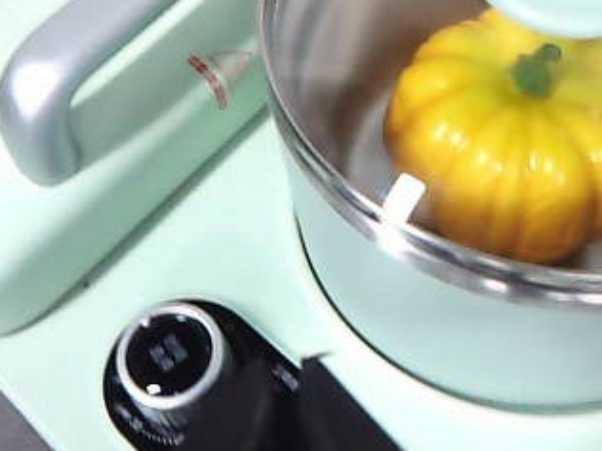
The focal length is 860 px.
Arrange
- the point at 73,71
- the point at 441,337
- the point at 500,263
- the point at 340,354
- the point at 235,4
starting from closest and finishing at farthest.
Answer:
the point at 500,263, the point at 441,337, the point at 73,71, the point at 340,354, the point at 235,4

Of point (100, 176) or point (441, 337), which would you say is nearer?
point (441, 337)

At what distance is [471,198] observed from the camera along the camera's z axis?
0.251 meters

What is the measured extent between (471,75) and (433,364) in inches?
3.40

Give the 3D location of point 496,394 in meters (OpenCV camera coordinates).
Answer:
(0.057, 0.050, 0.256)

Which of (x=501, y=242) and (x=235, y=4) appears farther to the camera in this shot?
(x=235, y=4)

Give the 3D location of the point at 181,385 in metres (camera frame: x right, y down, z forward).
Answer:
(-0.035, 0.047, 0.252)

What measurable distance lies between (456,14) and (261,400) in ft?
0.659

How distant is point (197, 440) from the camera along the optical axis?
9.8cm

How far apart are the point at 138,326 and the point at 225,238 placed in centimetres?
5.0

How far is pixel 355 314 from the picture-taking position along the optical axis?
0.862 ft

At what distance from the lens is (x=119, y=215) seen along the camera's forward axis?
0.286 metres

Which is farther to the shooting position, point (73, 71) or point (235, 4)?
point (235, 4)

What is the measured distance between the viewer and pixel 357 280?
236 millimetres

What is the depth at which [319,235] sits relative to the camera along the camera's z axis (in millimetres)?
240

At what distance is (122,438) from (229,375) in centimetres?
3.9

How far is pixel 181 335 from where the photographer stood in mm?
259

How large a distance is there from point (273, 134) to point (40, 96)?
0.092 metres

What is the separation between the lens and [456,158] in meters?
0.250

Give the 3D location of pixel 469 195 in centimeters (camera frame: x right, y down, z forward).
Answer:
(4.9, -0.9, 25.1)

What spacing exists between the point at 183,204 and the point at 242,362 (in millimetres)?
65

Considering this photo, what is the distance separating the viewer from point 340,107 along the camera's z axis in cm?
26.4

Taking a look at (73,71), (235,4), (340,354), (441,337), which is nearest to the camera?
(441,337)
